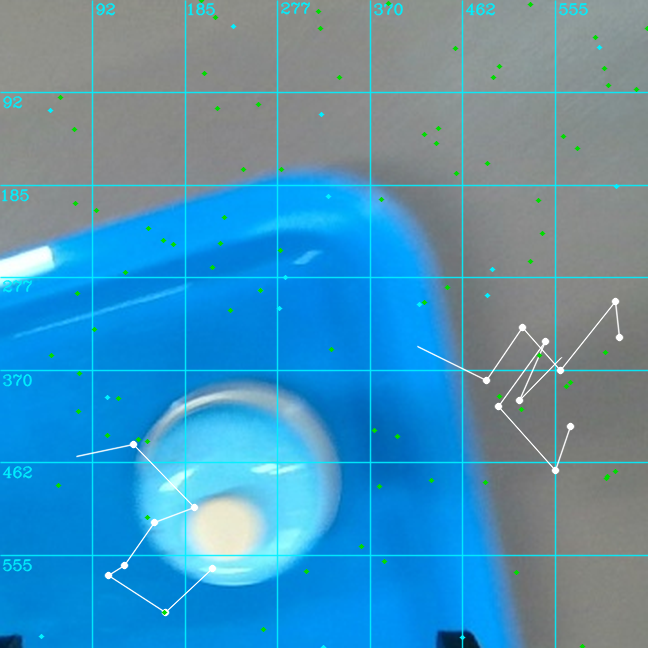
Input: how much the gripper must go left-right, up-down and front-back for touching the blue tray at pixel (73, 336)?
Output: 56 mm to the left; 70 mm up; 80 mm forward
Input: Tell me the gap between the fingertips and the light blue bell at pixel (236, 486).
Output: approx. 52 mm
